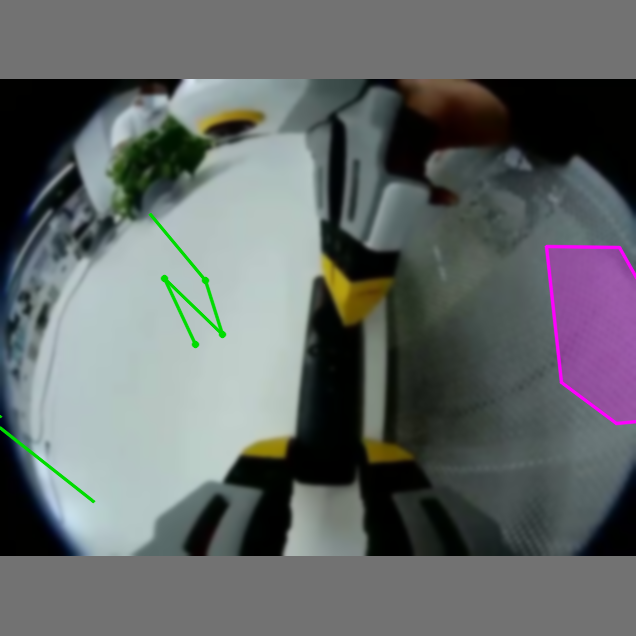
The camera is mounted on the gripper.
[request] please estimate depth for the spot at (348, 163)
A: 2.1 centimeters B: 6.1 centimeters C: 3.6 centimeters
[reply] B
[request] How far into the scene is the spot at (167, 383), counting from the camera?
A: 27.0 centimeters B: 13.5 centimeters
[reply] B
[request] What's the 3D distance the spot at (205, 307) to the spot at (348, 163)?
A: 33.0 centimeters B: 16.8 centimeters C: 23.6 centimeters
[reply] B
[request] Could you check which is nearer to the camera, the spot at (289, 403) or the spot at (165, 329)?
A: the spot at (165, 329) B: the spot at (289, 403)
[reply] B
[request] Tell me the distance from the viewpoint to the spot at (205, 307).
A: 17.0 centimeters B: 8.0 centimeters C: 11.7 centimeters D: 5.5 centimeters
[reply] A
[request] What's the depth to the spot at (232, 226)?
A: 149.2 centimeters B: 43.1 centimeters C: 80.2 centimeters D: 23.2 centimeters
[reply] D
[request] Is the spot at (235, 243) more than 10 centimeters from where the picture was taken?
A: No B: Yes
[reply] B
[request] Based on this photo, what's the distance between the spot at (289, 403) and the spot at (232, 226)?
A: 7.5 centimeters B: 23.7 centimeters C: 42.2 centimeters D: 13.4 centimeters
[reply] B
